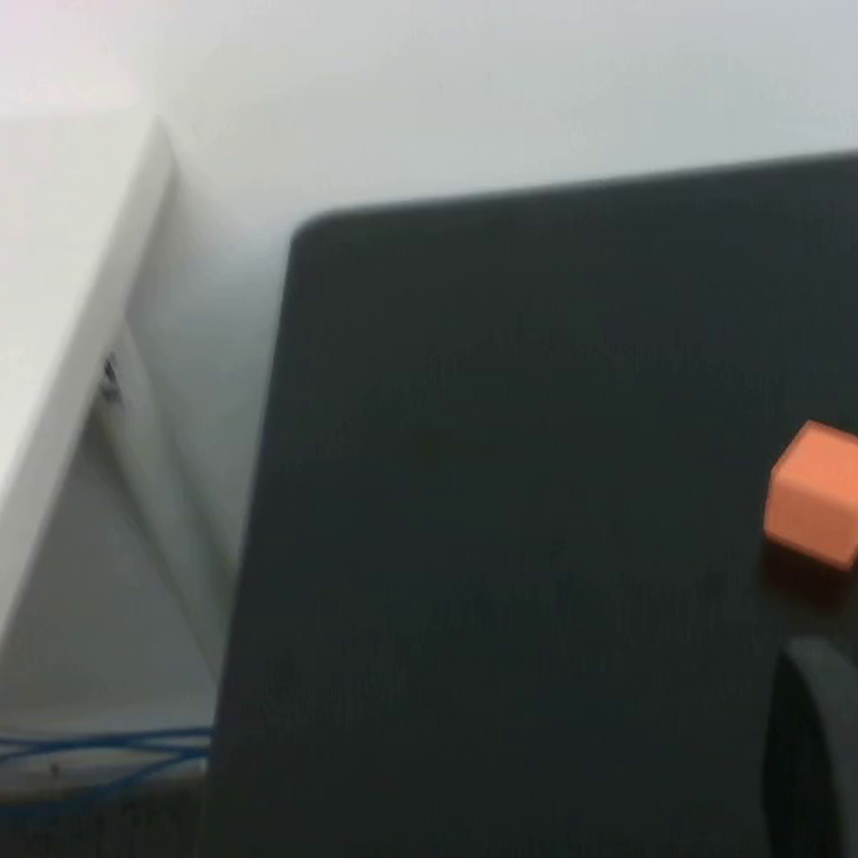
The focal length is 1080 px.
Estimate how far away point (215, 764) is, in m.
0.42
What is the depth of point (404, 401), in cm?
56.1
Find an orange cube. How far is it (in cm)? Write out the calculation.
Location: (828, 487)
Edge pixels: (802, 553), (850, 434)
Apparent size = √((850 - 802)² + (553 - 434)²) = 128 px
Physical size ≈ 5.4 cm
Depth = focal length × physical size / apparent size = 1080 × 5.4 / 128 = 45.6 cm
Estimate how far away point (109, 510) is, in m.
0.88
